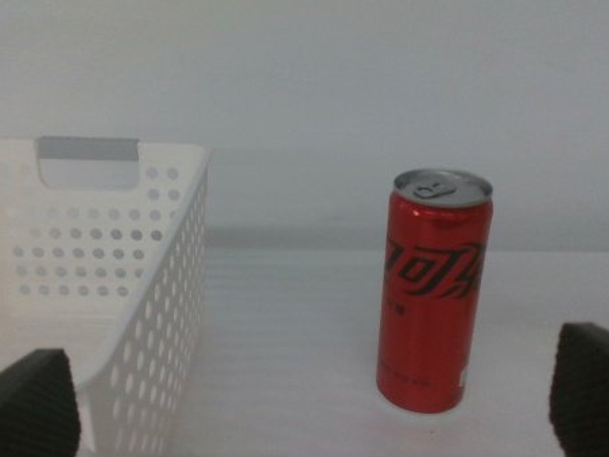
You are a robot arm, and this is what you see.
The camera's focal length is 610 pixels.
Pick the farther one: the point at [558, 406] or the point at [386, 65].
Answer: point at [386, 65]
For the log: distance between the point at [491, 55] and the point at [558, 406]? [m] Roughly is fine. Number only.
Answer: 0.50
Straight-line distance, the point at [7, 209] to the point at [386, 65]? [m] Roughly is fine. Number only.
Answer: 0.34
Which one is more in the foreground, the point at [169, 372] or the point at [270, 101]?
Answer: point at [169, 372]
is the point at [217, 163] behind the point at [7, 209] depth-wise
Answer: yes
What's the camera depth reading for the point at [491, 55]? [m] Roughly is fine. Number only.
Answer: 0.56
